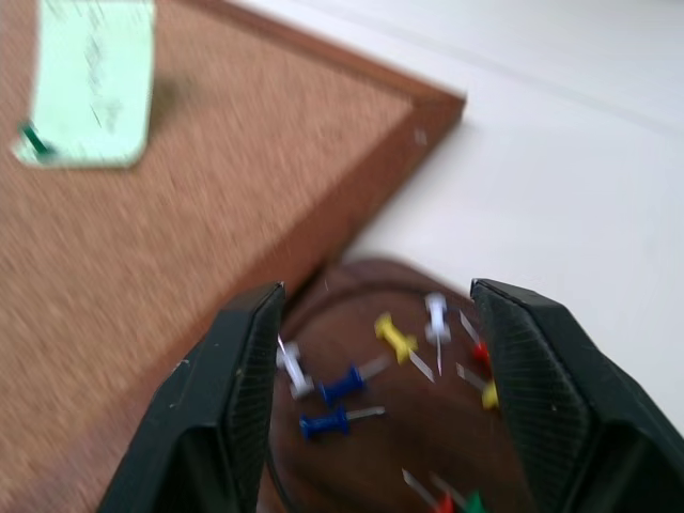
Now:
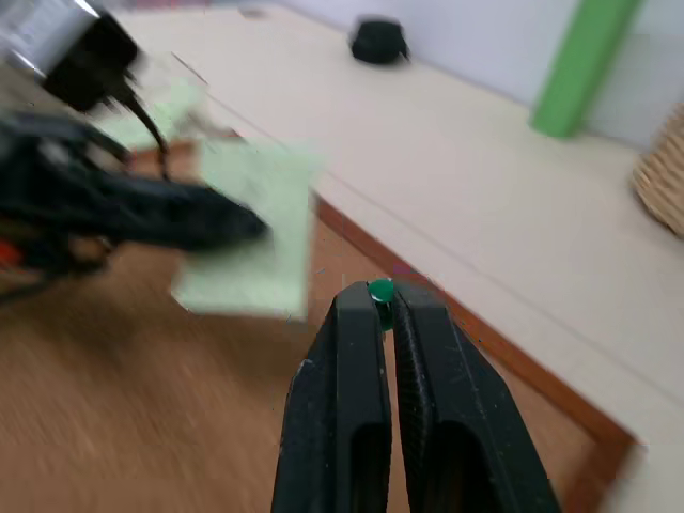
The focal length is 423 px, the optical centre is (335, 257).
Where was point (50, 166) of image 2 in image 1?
out of view
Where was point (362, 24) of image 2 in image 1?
out of view
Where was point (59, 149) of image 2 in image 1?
out of view
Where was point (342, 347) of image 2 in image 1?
on the gripper
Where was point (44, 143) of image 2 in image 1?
out of view
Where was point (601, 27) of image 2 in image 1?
out of view
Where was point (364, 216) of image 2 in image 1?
out of view
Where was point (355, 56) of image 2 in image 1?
out of view
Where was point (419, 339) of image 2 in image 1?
on the gripper
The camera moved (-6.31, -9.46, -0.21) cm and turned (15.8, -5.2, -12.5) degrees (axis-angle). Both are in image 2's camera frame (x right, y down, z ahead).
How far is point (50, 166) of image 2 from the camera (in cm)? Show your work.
Same point in image 1: out of view, so can't triangulate
Estimated depth ≈ 15.7 cm
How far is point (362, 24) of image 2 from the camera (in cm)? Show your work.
Same point in image 1: out of view, so can't triangulate
Estimated depth ≈ 67.7 cm
